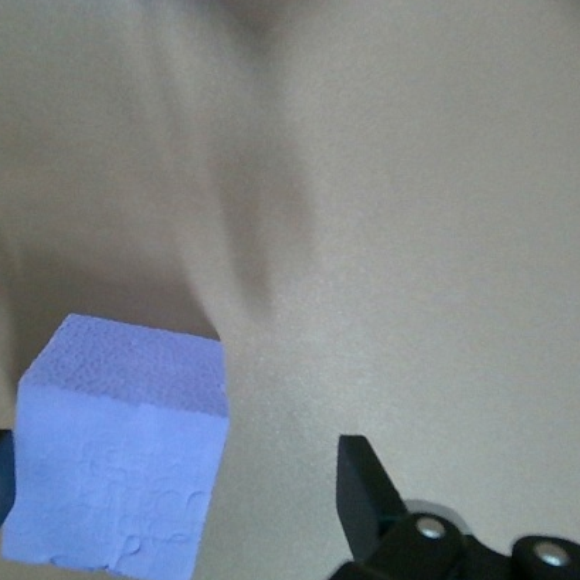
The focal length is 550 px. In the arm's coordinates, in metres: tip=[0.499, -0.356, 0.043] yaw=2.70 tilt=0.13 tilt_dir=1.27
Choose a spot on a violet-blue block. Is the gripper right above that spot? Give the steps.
Violet-blue block: pixel (124, 406)
Where the gripper would land: (177, 463)
Error right in the image ≈ -0.014 m
Error up in the image ≈ 0.022 m
Image right, in the arm's axes = (cos(yaw), sin(yaw)) = (cos(2.70), sin(2.70)) = (-0.904, 0.427)
Image up, in the arm's axes = (-sin(yaw), cos(yaw)) = (-0.427, -0.904)
Move = error right × image right + error up × image up = -0.014 × (-0.904, 0.427) + 0.022 × (-0.427, -0.904) = (0.003, -0.026) m
New position = tip + move = (0.499, -0.356) + (0.003, -0.026) = (0.502, -0.382) m
Distance to move = √(0.003² + (-0.026)²) = 0.026 m
Lined up (within 0.02 m)? 0.026 ≥ 0.02, so no
